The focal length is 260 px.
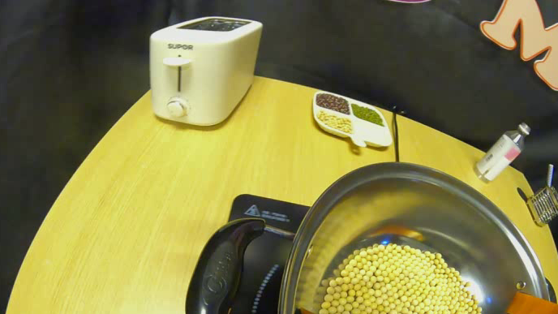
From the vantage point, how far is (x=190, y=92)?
1.121ft

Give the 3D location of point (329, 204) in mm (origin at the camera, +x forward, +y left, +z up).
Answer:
(151, -31, -31)

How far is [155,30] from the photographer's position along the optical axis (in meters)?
0.49

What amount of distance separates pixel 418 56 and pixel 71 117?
719 millimetres

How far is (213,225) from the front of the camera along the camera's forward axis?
0.871 feet

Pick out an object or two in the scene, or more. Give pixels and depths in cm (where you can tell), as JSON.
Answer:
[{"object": "small bottle", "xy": [503, 152]}, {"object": "black induction cooktop", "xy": [267, 212], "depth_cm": 24.3}, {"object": "white toaster", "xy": [203, 69], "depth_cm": 31.9}, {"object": "pot", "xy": [461, 233], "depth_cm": 20.3}]

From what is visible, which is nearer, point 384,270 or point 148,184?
point 384,270

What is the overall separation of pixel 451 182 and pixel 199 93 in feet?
1.06

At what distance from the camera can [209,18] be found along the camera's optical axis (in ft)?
1.43

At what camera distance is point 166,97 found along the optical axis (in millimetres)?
350

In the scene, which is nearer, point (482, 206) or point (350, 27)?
point (482, 206)

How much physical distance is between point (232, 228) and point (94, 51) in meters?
0.44

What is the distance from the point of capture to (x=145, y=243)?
227 millimetres

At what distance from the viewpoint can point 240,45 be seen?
34.4cm

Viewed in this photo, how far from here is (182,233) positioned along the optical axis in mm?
249

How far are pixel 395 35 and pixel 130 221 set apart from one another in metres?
0.65

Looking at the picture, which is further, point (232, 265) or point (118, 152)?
point (118, 152)

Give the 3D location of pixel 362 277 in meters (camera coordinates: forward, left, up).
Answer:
(0.179, -0.070, -0.107)
